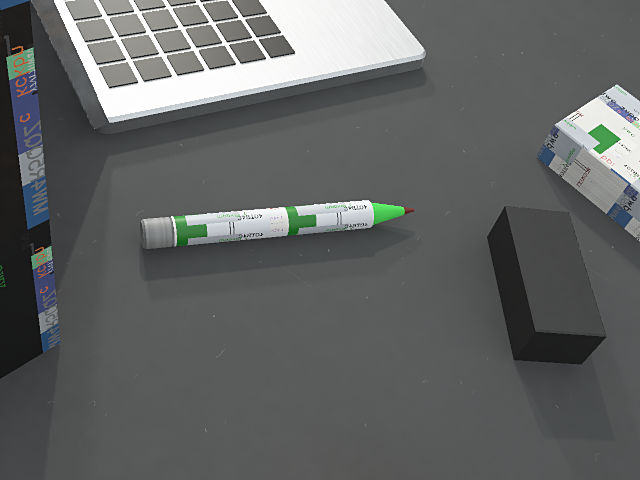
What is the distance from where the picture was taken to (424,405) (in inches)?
14.19

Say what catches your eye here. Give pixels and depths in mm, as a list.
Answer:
- marker (264, 223): 390 mm

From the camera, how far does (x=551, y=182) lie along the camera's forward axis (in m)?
0.467

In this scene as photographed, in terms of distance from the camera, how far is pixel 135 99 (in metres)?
0.424

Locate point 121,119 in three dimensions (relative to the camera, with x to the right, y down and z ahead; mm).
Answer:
(-101, -62, 416)

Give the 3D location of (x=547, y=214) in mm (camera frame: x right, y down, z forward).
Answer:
(115, -13, 411)

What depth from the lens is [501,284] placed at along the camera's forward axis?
406 millimetres

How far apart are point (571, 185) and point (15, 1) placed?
34.4 centimetres

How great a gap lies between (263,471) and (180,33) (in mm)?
256

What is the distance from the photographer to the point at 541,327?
366 mm

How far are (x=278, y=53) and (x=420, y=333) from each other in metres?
0.188

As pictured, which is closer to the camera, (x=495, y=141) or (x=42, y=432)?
(x=42, y=432)

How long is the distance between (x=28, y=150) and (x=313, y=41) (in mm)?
266

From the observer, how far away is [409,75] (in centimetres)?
50.1

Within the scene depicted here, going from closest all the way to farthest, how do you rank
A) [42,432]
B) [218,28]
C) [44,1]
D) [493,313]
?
1. [42,432]
2. [44,1]
3. [493,313]
4. [218,28]

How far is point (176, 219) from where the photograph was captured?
379 millimetres

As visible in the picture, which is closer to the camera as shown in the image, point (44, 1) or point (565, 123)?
point (44, 1)

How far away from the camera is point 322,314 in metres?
0.379
